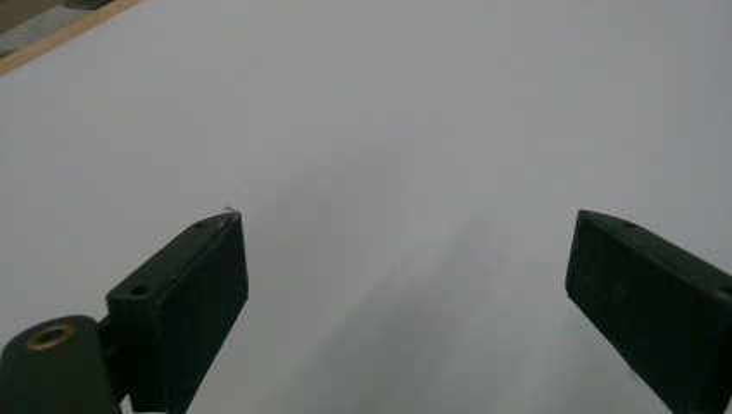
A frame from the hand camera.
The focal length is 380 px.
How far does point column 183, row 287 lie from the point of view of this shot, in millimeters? Around 70 mm.
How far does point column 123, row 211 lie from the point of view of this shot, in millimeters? Around 192 mm.
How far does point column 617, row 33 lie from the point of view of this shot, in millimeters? Around 211 mm.
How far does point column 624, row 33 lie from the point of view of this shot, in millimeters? Around 210 mm.
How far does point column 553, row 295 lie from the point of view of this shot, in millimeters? Around 138 mm.
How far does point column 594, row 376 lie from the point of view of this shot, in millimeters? Around 122 mm.
